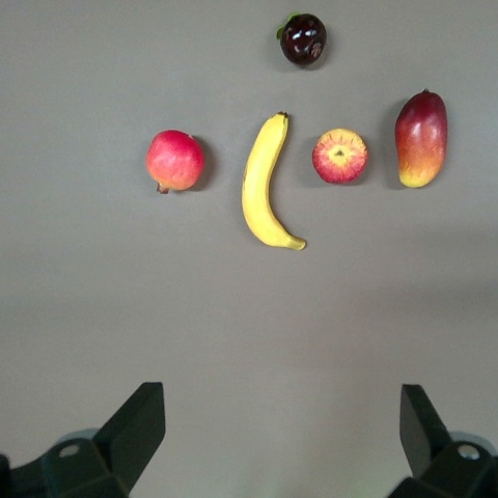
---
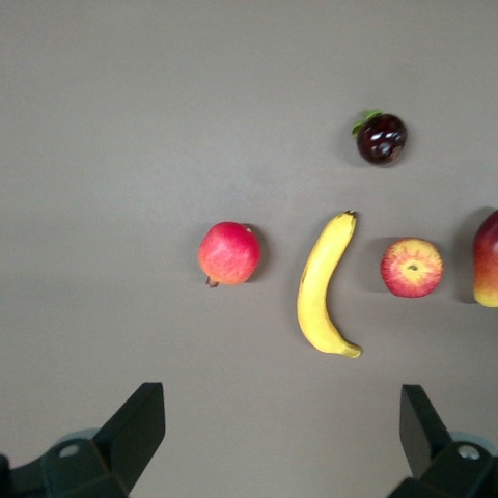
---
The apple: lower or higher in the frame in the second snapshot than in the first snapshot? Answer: lower
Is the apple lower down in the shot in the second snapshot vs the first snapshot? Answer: yes
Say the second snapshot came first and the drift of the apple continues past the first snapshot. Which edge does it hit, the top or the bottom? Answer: the top
